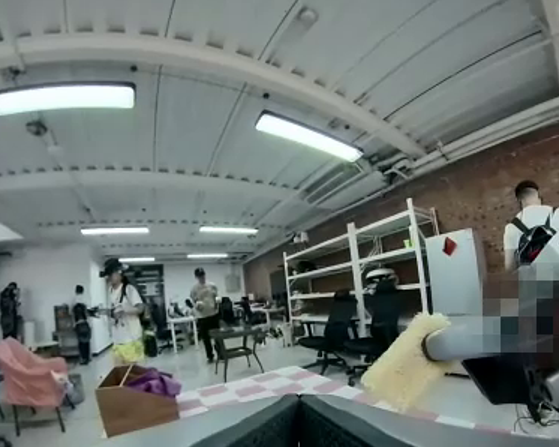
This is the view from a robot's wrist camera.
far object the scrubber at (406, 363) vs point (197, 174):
Point (197, 174)
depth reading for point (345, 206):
13.9 feet
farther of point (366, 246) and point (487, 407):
Point (366, 246)
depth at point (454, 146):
7.4 feet
